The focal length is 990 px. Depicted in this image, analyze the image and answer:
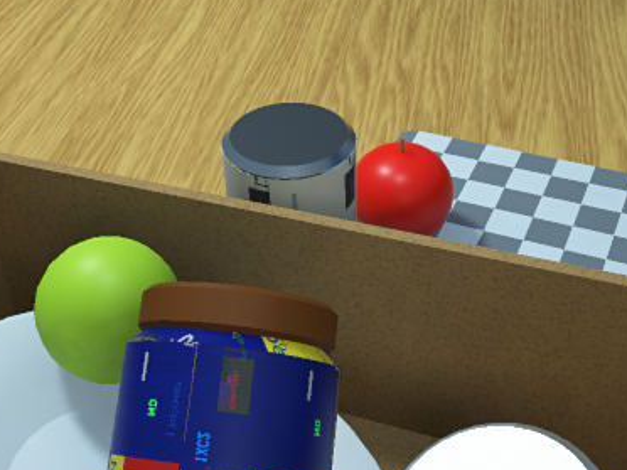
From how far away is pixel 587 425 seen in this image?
1.450 ft

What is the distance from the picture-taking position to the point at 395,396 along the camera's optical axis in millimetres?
474

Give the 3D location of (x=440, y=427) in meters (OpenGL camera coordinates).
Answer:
(0.061, -0.092, -0.476)

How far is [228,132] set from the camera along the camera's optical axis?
484 millimetres

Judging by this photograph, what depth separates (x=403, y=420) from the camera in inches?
18.99

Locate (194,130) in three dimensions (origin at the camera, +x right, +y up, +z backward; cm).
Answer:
(-8.7, 7.6, -71.3)

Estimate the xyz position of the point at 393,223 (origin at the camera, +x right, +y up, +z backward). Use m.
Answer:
(0.046, 0.007, -0.572)

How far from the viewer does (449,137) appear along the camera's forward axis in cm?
69.7

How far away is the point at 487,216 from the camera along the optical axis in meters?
0.624

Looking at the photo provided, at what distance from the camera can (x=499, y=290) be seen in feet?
1.355

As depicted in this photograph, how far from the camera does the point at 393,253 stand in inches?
16.57

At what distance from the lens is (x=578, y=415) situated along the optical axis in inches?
17.33
